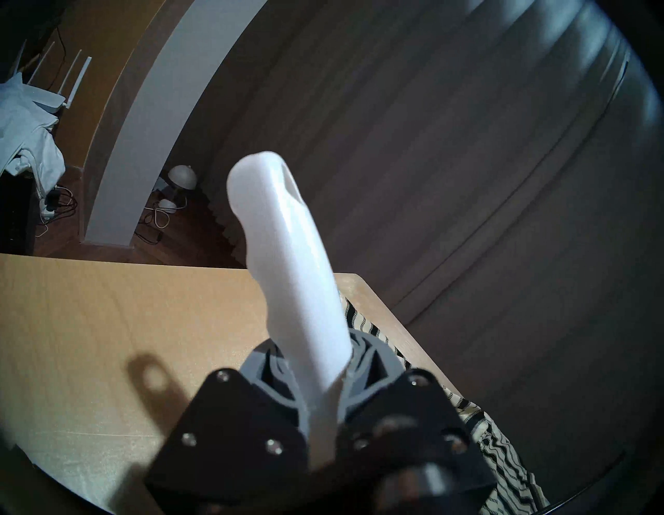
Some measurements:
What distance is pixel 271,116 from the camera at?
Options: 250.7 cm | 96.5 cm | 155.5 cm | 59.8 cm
155.5 cm
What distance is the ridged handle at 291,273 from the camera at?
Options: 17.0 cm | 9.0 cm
9.0 cm
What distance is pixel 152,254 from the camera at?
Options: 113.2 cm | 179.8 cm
113.2 cm
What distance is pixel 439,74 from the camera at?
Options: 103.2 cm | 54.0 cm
103.2 cm
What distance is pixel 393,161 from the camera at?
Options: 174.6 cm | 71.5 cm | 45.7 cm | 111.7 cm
111.7 cm
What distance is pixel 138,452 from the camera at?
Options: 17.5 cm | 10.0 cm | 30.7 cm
10.0 cm
